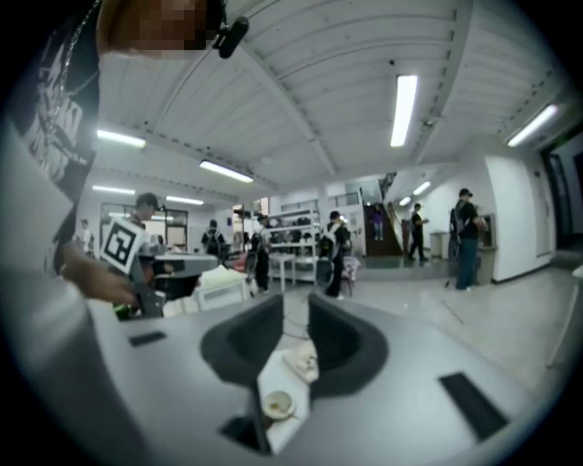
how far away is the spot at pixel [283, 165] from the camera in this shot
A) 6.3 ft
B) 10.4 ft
B)
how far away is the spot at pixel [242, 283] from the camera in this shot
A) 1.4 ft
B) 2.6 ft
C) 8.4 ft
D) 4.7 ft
D)
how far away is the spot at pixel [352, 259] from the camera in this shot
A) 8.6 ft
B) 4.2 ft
A)
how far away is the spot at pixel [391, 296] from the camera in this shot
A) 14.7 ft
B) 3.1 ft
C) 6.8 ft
C)
